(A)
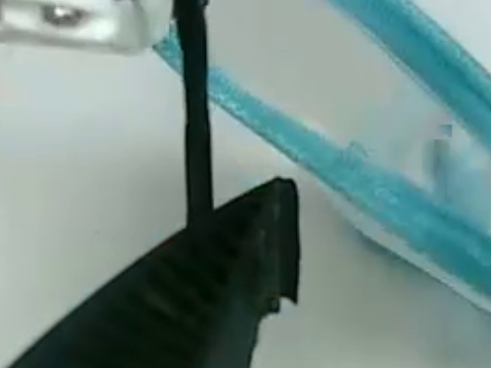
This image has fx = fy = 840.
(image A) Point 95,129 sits 401 mm from the camera.
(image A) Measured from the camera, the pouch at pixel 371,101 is 378 mm away.
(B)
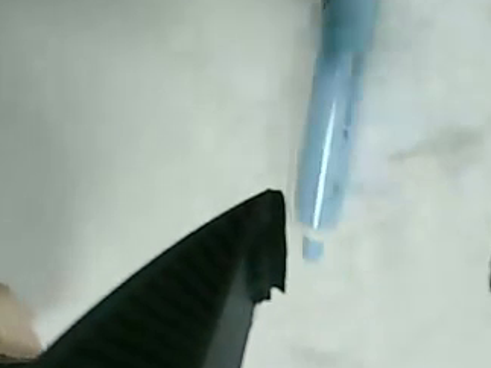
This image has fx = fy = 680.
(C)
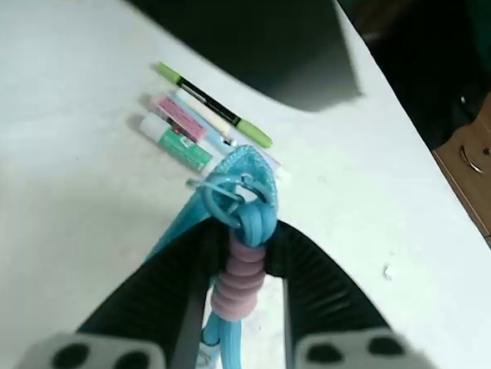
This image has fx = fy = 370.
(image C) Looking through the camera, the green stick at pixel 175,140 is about 295 mm away.
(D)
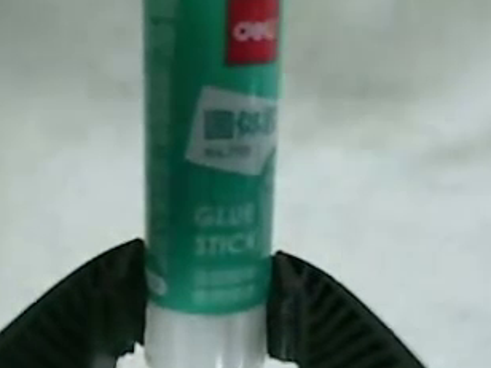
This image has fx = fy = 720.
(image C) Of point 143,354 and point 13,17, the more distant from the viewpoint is point 13,17.
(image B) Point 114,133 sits 177 mm from the camera.
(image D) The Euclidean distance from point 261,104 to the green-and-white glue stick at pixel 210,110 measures 8 mm.
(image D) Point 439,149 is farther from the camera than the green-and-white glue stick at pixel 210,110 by 36 mm.
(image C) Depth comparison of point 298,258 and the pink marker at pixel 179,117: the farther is the pink marker at pixel 179,117.
